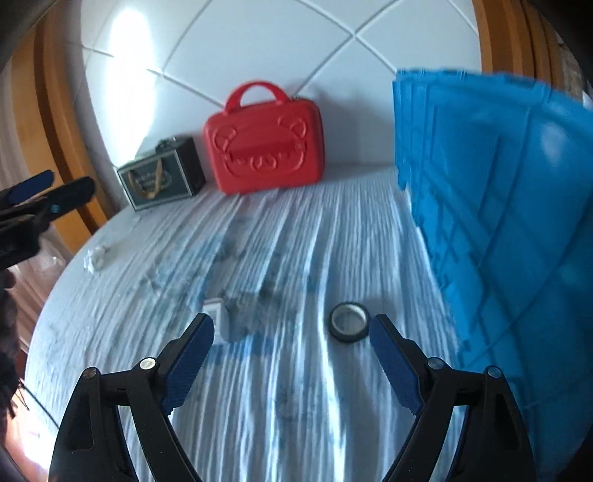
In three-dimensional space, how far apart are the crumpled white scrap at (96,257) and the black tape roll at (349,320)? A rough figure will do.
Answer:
around 669 millimetres
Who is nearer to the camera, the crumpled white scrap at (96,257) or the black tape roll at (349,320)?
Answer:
the black tape roll
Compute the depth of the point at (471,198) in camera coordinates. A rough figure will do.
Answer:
around 146 millimetres
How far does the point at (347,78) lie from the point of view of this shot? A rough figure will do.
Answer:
around 505 millimetres
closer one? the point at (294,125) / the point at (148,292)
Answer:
the point at (148,292)
